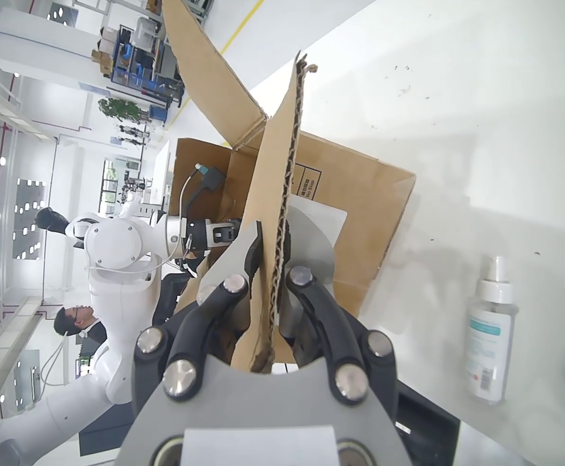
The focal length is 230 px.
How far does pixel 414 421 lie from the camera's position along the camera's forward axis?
1.977ft

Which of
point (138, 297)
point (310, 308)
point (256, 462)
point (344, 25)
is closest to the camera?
point (256, 462)

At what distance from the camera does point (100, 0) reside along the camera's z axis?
373.5cm

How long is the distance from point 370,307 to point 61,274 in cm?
747.2

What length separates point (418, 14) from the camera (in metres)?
0.302

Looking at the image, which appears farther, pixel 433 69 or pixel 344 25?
pixel 344 25

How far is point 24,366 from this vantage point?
457.1 centimetres

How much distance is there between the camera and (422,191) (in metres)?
0.298

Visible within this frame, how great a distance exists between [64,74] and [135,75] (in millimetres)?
1267

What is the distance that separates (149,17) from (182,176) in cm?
565.4

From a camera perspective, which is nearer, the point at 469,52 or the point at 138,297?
the point at 469,52

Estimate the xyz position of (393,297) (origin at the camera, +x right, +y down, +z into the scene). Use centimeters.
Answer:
(15.2, 9.1, 32.2)

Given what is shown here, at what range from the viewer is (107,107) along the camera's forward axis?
4.886 meters

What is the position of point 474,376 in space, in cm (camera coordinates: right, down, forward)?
(18.4, 13.8, 21.5)

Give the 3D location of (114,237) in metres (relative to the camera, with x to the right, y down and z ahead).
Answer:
(-0.249, 0.008, 0.323)

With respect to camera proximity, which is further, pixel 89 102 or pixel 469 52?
pixel 89 102

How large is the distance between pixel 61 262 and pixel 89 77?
4.328 metres

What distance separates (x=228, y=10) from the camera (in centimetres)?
286.0

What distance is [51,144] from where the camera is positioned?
5239mm

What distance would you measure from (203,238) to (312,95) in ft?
1.261

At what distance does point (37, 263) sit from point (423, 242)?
7.909m

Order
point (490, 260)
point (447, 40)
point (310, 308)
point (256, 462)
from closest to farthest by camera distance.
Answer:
point (256, 462) → point (310, 308) → point (490, 260) → point (447, 40)

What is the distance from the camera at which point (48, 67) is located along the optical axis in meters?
3.645
